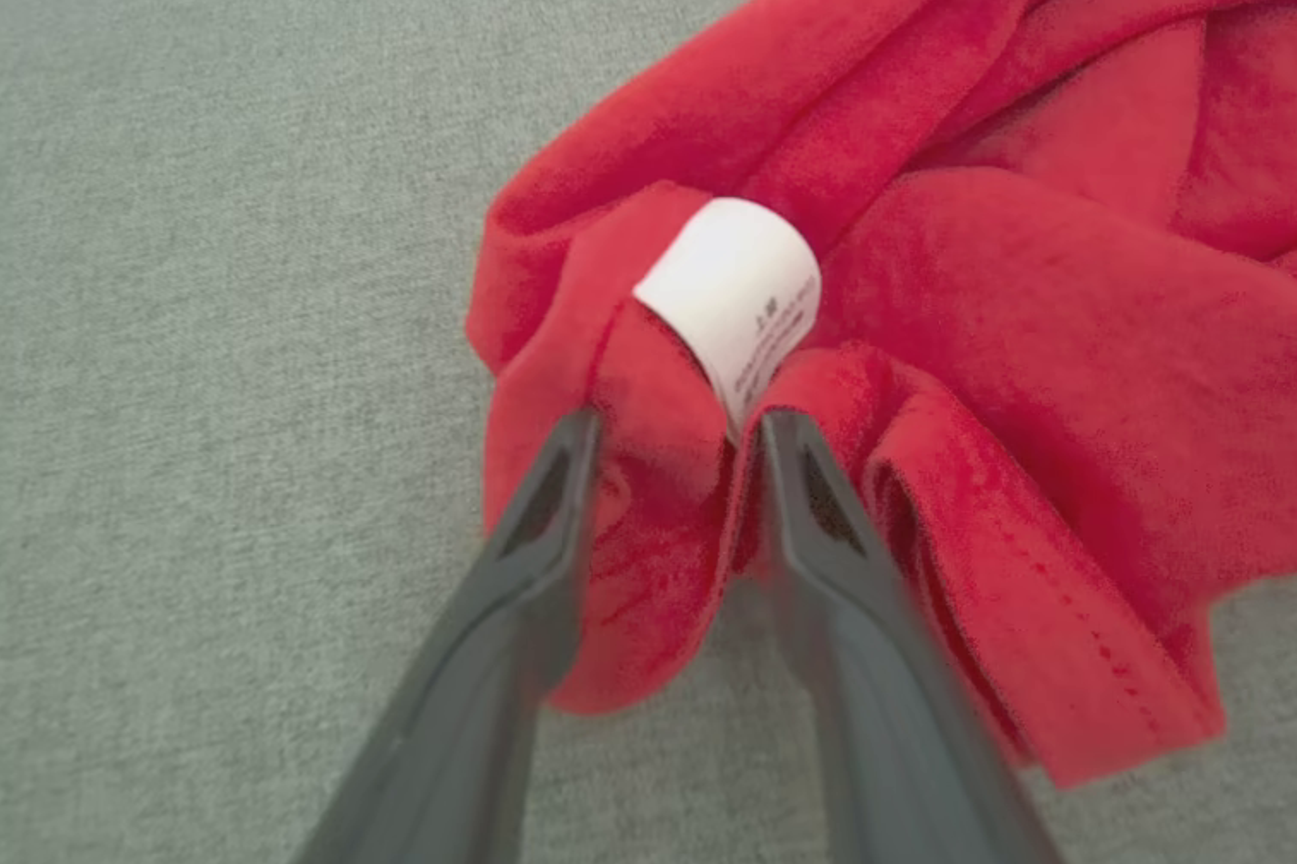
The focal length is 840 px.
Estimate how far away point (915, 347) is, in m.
0.115
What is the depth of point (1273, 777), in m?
0.106
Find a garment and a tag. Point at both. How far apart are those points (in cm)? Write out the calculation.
Garment: pixel (1203, 270), depth ≈ 9.5 cm
Tag: pixel (739, 295), depth ≈ 10.3 cm
Gap across the image ≈ 5.3 cm
Depth gap = 10.3 - 9.5 = 0.8 cm
Distance = √(gap across the image² + depth gap²) = √(5.3² + 0.8²) = 5.4 cm
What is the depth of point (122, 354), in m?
0.156
